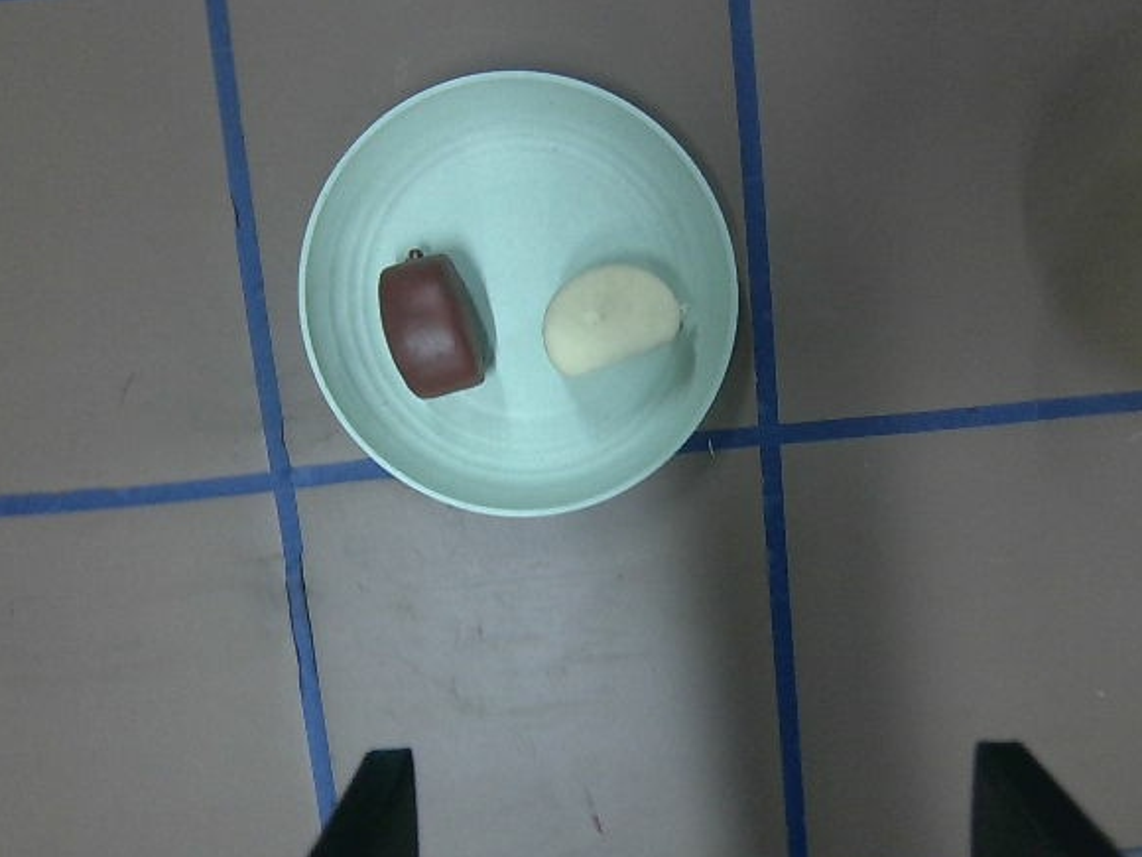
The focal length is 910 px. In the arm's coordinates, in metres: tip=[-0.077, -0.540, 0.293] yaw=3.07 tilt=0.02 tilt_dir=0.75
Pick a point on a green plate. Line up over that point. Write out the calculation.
Green plate: at (526, 174)
Going straight down, the gripper lands at: (652, 481)
Error right in the image ≈ -0.059 m
Error up in the image ≈ 0.148 m
Image right, in the arm's axes = (cos(yaw), sin(yaw)) = (cos(3.07), sin(3.07)) = (-0.997, 0.072)
Image up, in the arm's axes = (-sin(yaw), cos(yaw)) = (-0.072, -0.997)
Move = error right × image right + error up × image up = -0.059 × (-0.997, 0.072) + 0.148 × (-0.072, -0.997) = (0.048, -0.152) m
Target = tip + move = (-0.077, -0.540) + (0.048, -0.152) = (-0.029, -0.692) m
Length of the move = √(0.048² + (-0.152)²) = 0.159 m
Already lined up (within 0.02 m)? 0.159 ≥ 0.02, so no
